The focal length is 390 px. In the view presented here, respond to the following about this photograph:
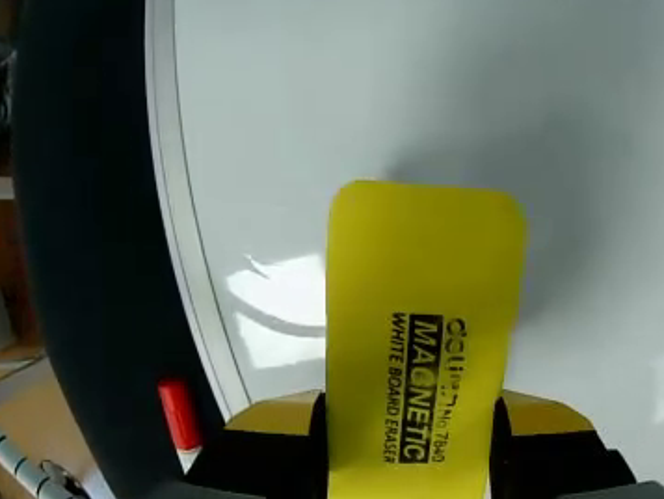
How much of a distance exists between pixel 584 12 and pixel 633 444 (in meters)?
0.229

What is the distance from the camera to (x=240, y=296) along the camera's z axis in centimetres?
16.6

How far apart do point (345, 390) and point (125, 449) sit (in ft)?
0.643

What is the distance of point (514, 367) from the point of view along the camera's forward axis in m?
0.152

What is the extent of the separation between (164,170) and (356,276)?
0.392ft

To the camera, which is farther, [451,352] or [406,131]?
[406,131]

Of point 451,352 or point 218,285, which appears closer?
point 451,352

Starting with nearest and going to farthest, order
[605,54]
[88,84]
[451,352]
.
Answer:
[451,352], [605,54], [88,84]

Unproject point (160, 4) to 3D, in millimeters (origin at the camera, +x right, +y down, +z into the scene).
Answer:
(-94, -120, 158)

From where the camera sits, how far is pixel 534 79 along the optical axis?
0.137m

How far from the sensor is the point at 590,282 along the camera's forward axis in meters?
0.143

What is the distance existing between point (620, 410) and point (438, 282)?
0.153 m

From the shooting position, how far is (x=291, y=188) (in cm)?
15.8

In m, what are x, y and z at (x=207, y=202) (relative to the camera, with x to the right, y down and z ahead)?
(-0.055, -0.020, 0.164)

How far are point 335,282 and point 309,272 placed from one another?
7.0cm

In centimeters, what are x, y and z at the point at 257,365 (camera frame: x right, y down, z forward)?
(-3.5, 5.2, 16.9)

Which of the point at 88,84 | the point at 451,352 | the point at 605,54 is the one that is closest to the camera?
the point at 451,352

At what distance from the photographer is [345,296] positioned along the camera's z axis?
0.300ft

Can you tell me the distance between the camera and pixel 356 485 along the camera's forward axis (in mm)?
95

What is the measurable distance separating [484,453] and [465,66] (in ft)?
0.466

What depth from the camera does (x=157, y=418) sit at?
0.191 metres

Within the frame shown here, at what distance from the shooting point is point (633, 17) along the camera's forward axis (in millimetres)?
123

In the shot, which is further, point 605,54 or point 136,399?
point 136,399
